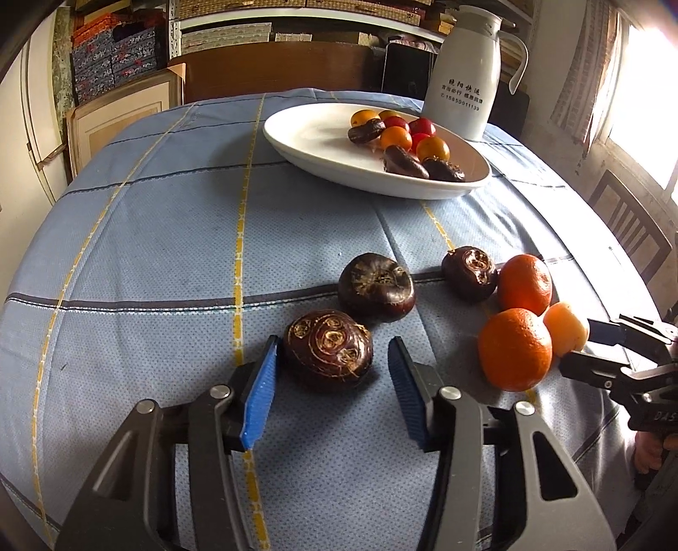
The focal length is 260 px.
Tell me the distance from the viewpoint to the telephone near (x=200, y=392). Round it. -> I can't find the telephone in this picture.
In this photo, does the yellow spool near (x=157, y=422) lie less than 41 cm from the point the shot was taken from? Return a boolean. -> I can't answer that: there isn't a yellow spool in the photo.
